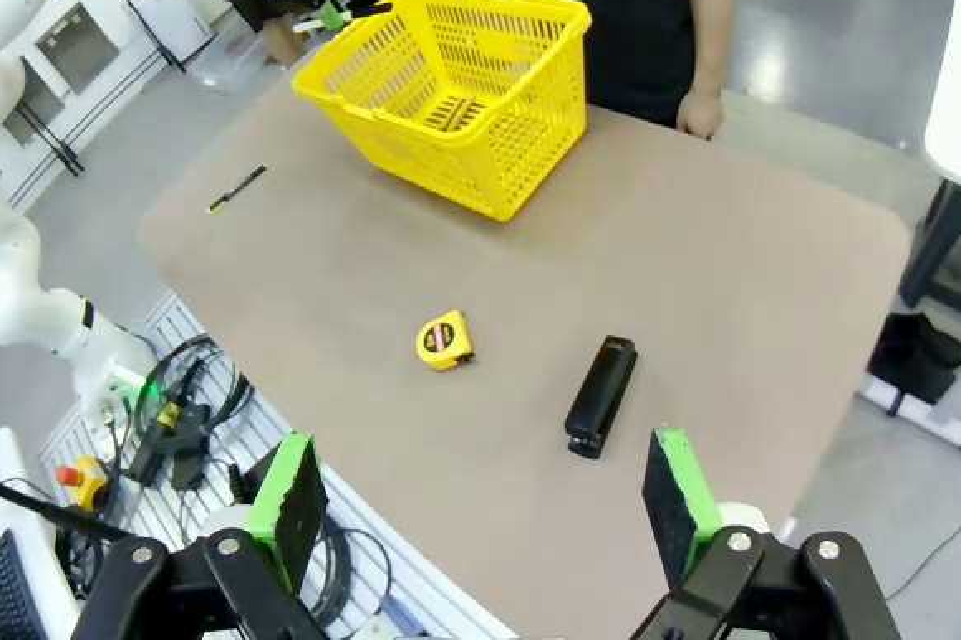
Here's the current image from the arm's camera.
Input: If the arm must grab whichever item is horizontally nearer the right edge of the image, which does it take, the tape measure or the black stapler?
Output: the black stapler
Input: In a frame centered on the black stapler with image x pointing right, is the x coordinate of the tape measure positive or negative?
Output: negative
